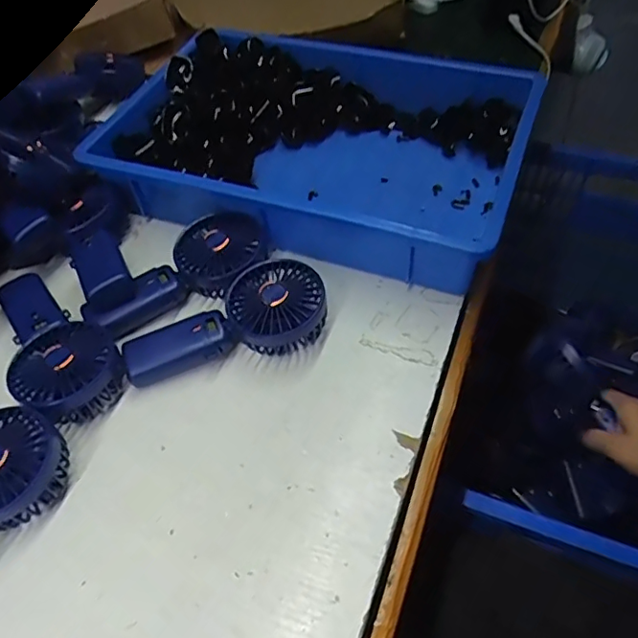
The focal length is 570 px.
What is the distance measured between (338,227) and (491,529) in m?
0.378

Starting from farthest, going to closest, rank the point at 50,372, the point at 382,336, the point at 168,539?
the point at 382,336, the point at 50,372, the point at 168,539

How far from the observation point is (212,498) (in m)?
0.431

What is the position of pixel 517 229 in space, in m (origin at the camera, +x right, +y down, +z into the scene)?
(0.404, -0.182, 1.150)

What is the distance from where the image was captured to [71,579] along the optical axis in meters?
0.403

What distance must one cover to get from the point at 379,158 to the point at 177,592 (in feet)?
1.658

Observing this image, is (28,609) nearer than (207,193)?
Yes

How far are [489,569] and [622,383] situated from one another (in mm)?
509

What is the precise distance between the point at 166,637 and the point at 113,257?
32.3 cm

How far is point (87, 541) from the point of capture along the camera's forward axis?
1.371ft

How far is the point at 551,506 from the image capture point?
2.514ft

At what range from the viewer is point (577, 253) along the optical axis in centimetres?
109.1

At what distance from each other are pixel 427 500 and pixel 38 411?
1.020 ft

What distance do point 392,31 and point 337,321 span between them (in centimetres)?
50.7

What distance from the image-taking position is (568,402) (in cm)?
77.6

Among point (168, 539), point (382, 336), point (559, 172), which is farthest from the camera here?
point (559, 172)

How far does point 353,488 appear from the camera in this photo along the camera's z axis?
0.431m

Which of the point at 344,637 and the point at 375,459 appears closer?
the point at 344,637

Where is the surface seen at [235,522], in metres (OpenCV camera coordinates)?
(-0.062, 0.150, 0.418)

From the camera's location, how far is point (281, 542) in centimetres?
40.7

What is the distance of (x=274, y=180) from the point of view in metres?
0.652

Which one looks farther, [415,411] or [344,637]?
[415,411]

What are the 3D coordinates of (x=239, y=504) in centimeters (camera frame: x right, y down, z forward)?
(-6.0, 14.0, 42.6)
